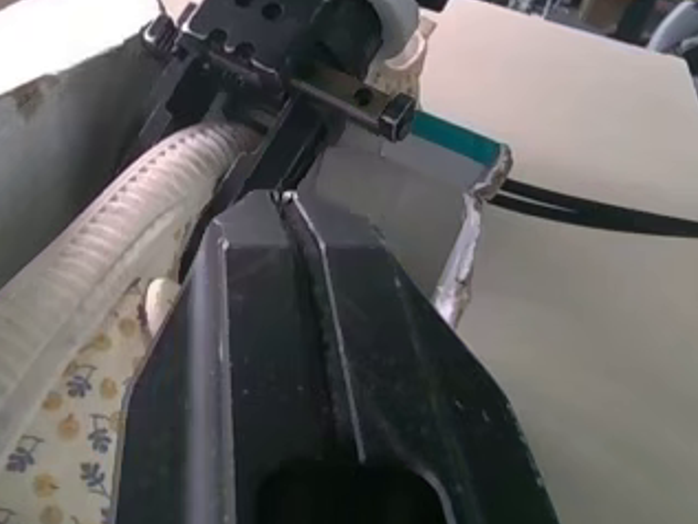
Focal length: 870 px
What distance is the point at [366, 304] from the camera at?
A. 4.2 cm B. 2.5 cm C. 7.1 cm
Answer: C
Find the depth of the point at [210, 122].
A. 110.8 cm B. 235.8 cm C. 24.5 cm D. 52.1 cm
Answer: C
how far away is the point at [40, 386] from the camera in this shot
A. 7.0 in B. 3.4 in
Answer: A
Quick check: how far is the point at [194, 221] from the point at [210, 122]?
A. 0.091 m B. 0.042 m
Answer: B
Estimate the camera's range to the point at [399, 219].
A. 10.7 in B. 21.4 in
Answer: A
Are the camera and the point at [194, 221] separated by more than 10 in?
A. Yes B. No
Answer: B
